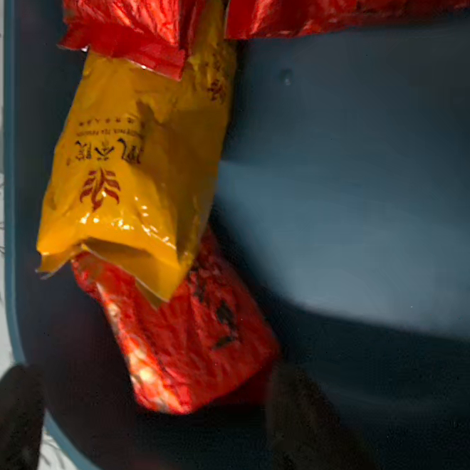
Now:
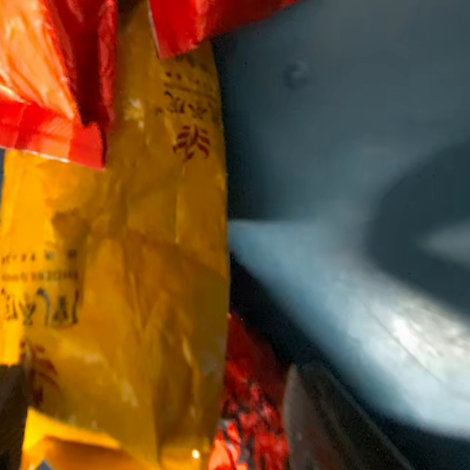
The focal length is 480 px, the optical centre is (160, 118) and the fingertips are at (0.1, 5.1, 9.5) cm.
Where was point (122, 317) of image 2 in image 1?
[166, 168]
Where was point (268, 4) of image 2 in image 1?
[293, 29]
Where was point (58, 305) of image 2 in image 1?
[130, 150]
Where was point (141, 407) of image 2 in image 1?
[170, 221]
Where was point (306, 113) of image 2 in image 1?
[285, 100]
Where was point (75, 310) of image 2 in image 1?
[139, 157]
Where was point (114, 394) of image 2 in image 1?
[155, 210]
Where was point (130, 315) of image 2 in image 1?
[171, 169]
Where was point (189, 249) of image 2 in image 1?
[199, 153]
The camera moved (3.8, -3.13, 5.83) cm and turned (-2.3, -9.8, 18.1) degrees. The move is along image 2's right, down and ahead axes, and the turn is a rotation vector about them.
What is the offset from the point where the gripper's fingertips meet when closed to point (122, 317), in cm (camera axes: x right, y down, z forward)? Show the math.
In image 1: (166, 168)
Lens distortion: small
Without the rotation = (166, 168) rotated by (2.3, 9.8, -18.1) degrees = (260, 132)
Parallax in y = 132 - 317 = -185 px
Pixels from centre = 132 - 118 = 14 px
Depth = (focal length × move down - pixels from centre × move ahead) / parallax = (480 × (-3.13) - 14 × 5.83) / (-185) = (-1502.4 - 81.62) / (-185) = -1584.02 / (-185) = 8.6 cm
Right of the camera ≈ -0.7 cm
Down from the camera ≈ 3.3 cm
Offset = (right, down, depth) - fingertips = (-0.7, 3.3, 8.6) - (0.1, 5.1, 9.5) = (-0.8, -1.8, -0.9) cm
Between the fingers? no
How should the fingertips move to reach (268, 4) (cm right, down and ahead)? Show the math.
In image 1: (293, 29)
Lens distortion: small
Without the rotation = (293, 29) rotated by (2.3, 9.8, -18.1) degrees = (346, -50)
Parallax in x = 346 - 268 = 78 px
Pixels from centre = 346 - 160 = 186 px
Depth = (focal length × move right - pixels from centre × move ahead) / parallax = (480 × 3.8 - 186 × 5.83) / 78 = (1824 - 1084.38) / 78 = 739.62 / 78 = 9.5 cm
Right of the camera ≈ 2.1 cm
Down from the camera ≈ -2.1 cm
Offset = (right, down, depth) - fingertips = (2.1, -2.1, 9.5) - (0.1, 5.1, 9.5) = (2.0, -7.2, 0.0) cm
Between the fingers? no
